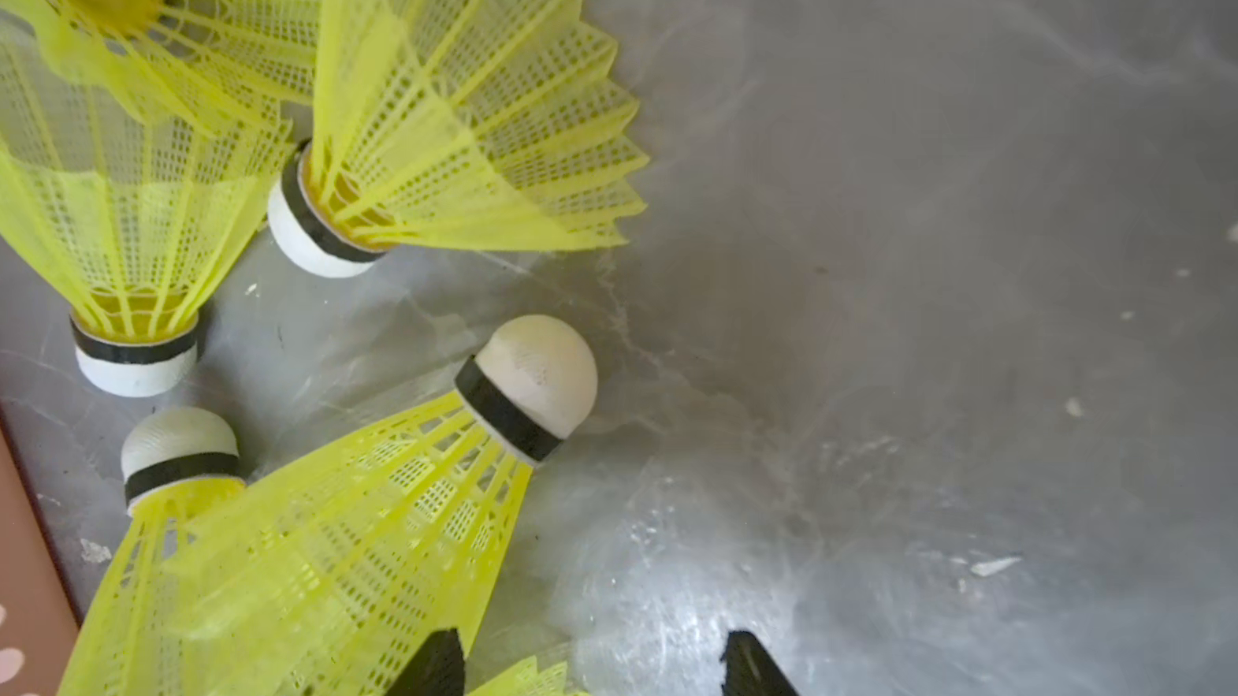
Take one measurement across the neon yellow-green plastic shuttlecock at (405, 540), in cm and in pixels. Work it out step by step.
True size: about 4.9 cm
Endpoints: (331, 443), (475, 631)
Size in the image = sqrt((475 - 331)^2 + (631 - 443)^2) = 237 px
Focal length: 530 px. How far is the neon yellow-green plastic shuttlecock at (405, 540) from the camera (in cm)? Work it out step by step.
Depth = focal length * true size / size in the image = 530 * 4.9 / 237 = 11.0 cm
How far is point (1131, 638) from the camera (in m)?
0.10
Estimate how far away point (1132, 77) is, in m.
0.09
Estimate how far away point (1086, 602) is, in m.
0.10
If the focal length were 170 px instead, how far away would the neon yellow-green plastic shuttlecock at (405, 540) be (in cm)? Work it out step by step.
Depth = focal length * true size / size in the image = 170 * 4.9 / 237 = 3.5 cm
